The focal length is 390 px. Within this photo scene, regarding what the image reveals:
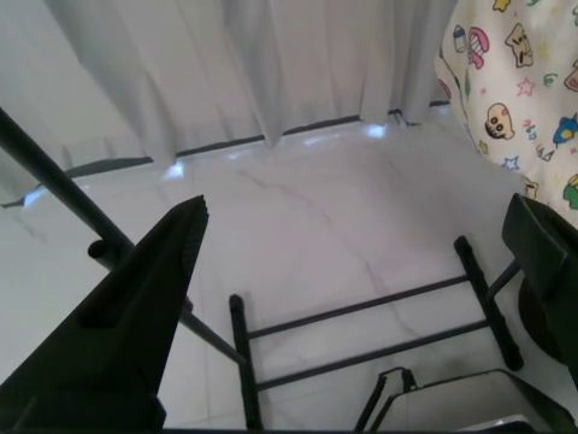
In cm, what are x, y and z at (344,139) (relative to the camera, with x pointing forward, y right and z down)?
(144.8, 21.2, -28.9)

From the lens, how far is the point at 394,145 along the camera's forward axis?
55.37 inches

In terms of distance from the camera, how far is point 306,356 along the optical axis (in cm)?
107.4

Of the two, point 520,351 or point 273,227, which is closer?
point 520,351

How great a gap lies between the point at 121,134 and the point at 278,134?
53.6 centimetres

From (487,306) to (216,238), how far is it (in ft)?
2.792

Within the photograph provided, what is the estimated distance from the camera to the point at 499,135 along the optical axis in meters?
0.490

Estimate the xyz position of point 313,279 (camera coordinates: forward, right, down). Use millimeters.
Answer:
(1185, 78, 189)

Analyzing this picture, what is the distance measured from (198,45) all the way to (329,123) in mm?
538

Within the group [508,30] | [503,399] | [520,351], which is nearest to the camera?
[508,30]

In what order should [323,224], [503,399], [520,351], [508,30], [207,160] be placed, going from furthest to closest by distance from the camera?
[207,160]
[323,224]
[520,351]
[503,399]
[508,30]

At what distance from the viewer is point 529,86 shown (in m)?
0.435

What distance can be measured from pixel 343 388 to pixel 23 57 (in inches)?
48.01

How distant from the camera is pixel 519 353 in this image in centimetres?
98.5

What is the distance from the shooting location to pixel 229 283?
1211 millimetres

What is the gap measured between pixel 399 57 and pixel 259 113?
0.494m

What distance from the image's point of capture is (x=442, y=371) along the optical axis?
1005mm

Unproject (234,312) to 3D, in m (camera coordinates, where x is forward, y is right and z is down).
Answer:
(1.133, -0.153, 0.274)

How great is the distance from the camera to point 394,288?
1138mm

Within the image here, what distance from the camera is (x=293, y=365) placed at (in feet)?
3.496

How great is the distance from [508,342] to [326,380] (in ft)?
1.643

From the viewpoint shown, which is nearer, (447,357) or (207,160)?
(447,357)
